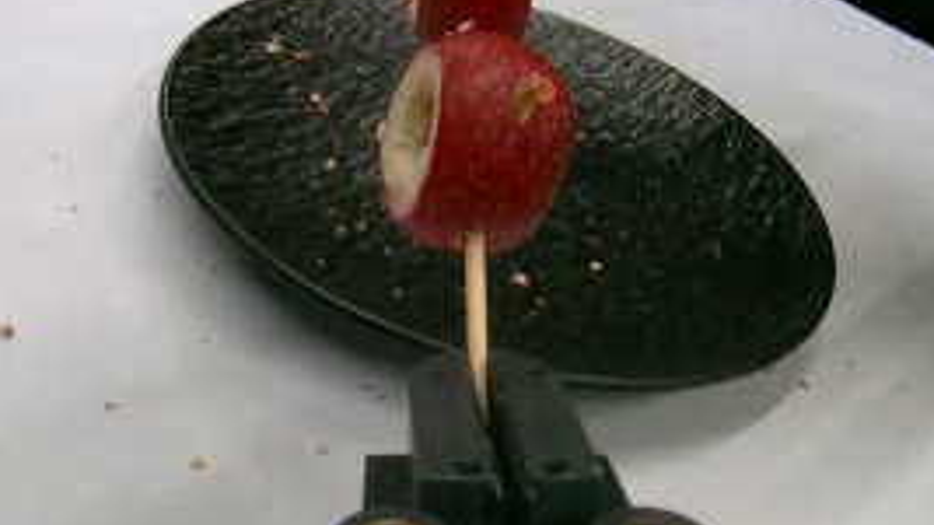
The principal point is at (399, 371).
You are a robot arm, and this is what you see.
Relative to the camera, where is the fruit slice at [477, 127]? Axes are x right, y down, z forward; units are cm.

(1.0, -3.1, 9.6)

